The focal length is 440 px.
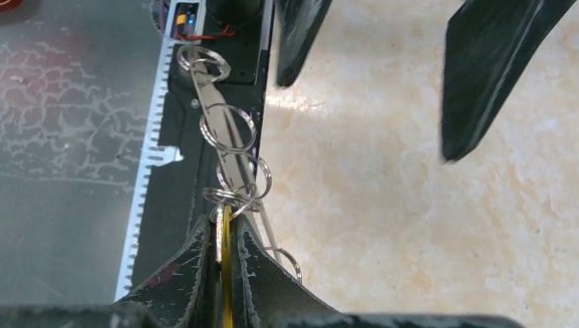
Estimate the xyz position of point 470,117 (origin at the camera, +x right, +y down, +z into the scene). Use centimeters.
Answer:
(5.7, -1.5, 14.6)

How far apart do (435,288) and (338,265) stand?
0.097 meters

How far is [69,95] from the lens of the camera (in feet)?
1.609

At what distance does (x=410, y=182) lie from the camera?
48.1cm

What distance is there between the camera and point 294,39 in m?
0.138

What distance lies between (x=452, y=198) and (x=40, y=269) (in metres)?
0.443

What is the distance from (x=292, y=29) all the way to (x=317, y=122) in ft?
1.175

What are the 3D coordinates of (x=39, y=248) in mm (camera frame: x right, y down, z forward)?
(-270, 91, 440)

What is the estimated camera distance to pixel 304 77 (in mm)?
513

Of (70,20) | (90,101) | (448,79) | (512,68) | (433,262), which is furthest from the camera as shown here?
(70,20)

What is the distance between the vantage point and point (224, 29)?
516 millimetres

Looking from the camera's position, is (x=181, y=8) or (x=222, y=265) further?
(x=181, y=8)

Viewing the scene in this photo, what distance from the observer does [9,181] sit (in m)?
0.458

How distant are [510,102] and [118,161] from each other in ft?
1.450

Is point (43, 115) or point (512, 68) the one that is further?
point (43, 115)

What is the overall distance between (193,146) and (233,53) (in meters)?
0.123

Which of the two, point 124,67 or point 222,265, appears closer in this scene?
point 222,265

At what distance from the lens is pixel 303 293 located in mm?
85

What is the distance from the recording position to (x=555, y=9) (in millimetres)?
140

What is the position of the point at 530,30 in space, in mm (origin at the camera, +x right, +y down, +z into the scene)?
(72, -41, 140)

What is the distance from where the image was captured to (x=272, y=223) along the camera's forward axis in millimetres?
463

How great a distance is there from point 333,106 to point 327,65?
0.053 m

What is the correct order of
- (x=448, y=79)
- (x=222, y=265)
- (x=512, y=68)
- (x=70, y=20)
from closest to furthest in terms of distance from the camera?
(x=222, y=265) → (x=512, y=68) → (x=448, y=79) → (x=70, y=20)
